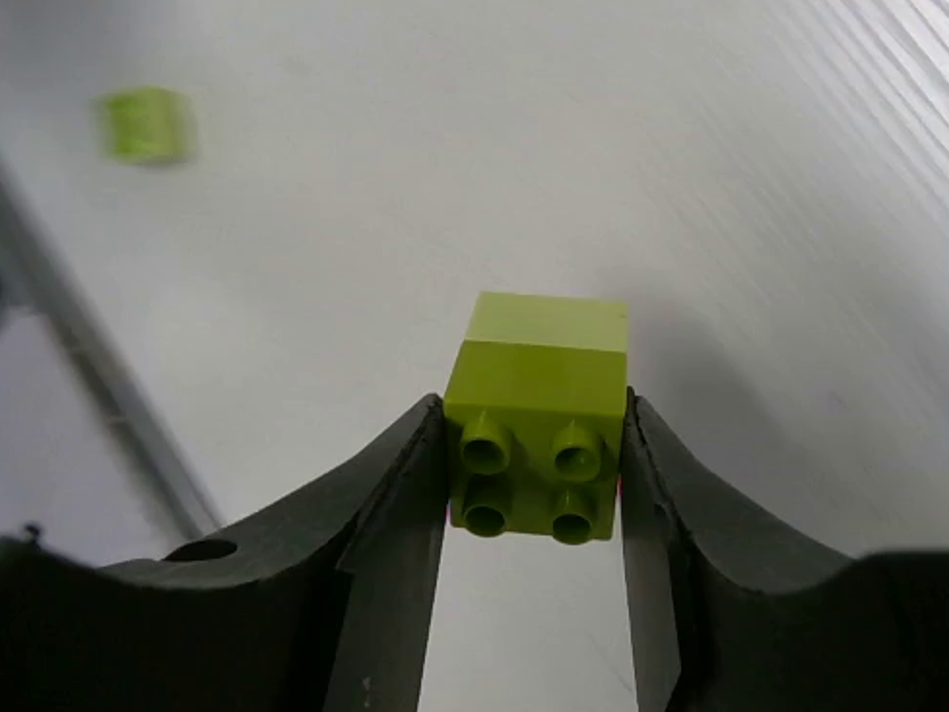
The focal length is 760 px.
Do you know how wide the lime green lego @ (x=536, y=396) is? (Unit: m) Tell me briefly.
Looks like 0.031 m.
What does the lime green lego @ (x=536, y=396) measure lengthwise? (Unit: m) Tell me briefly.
About 0.049 m.
